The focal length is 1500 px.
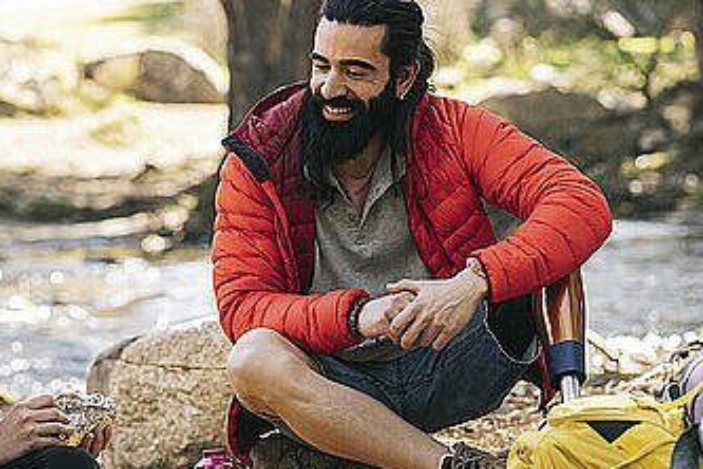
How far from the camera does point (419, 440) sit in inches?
142

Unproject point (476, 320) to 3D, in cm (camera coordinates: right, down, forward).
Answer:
(32, 22, 382)

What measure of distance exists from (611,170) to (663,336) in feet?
16.9

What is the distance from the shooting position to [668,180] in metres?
12.4

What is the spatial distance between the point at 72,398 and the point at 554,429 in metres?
1.10

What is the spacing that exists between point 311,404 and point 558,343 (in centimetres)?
66

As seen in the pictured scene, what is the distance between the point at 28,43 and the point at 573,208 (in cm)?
1609

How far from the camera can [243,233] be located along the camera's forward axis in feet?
12.5

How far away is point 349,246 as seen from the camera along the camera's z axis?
3913 mm

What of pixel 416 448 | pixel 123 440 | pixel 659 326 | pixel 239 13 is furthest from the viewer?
pixel 239 13

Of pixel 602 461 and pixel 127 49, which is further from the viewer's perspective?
pixel 127 49

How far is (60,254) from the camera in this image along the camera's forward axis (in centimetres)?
1145

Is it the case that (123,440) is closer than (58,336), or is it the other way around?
(123,440)

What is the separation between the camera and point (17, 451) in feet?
10.8

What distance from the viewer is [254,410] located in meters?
3.69

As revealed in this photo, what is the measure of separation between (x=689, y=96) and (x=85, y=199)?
17.6ft

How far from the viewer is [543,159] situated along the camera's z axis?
152 inches

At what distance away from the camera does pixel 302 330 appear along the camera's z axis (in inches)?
143

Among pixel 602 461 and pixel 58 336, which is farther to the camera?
pixel 58 336

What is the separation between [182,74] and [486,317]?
1450 cm

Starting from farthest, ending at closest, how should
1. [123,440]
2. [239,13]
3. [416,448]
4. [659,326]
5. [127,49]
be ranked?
[127,49] → [239,13] → [659,326] → [123,440] → [416,448]

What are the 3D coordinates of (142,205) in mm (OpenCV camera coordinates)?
(-1821, -248, 13130)

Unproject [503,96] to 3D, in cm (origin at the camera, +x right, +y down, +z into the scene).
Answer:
(147, -133, 1449)
